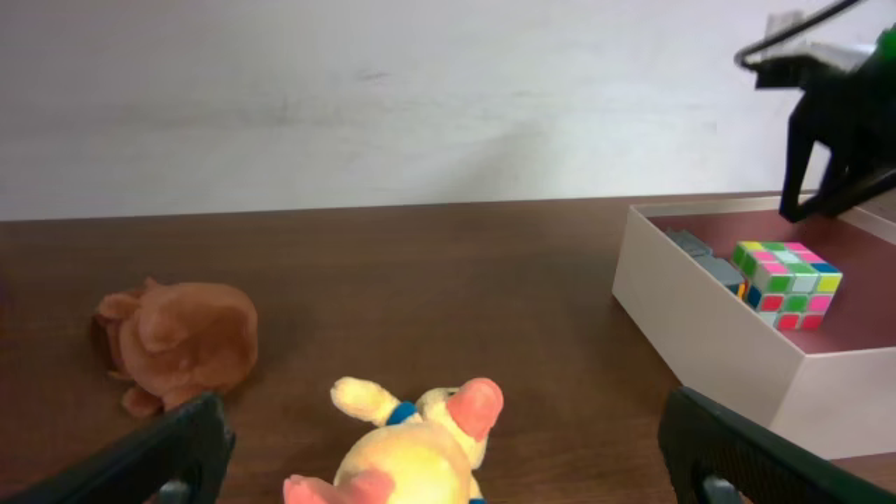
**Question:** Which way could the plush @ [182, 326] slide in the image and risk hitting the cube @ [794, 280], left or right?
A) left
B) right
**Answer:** B) right

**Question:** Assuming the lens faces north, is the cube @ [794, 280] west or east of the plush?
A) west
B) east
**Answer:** B) east

